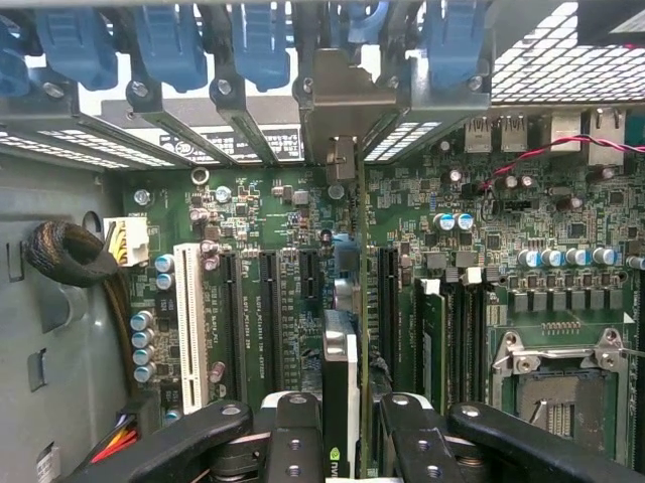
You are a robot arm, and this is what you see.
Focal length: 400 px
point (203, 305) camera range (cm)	20.6
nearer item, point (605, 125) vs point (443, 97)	point (443, 97)
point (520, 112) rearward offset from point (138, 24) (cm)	10.2
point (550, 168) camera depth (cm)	20.6
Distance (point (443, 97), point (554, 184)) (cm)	14.5
